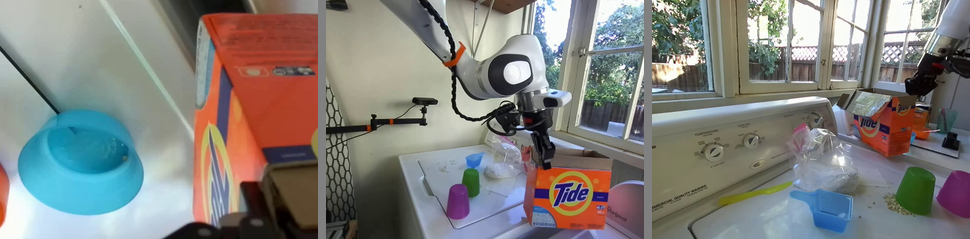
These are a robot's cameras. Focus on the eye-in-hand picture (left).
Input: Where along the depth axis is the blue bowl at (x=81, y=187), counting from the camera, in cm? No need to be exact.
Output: Around 42 cm.
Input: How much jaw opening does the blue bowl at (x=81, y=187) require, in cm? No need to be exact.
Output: Around 12 cm.
